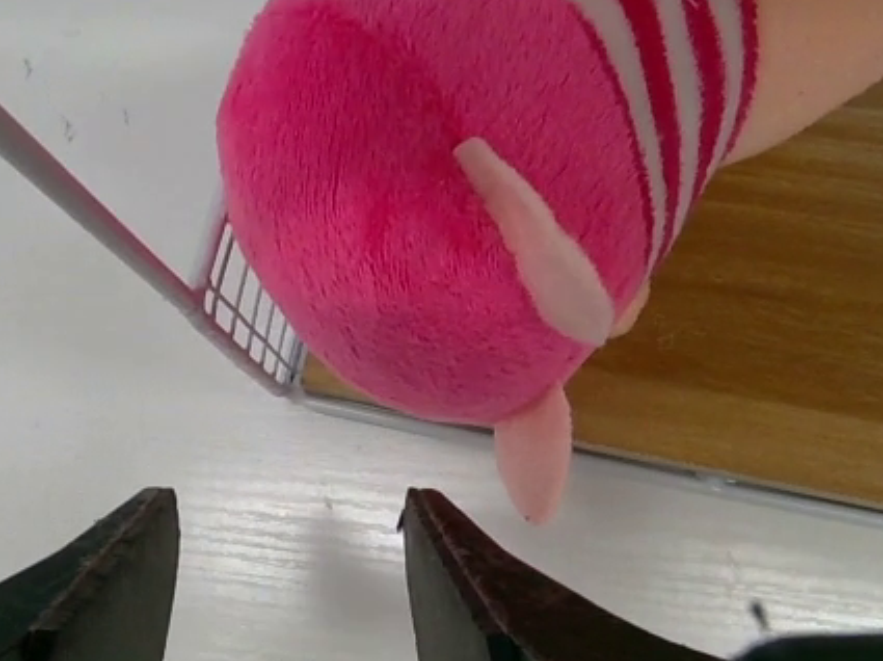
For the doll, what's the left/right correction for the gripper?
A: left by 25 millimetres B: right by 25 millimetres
B

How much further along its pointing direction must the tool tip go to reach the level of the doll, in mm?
8 millimetres

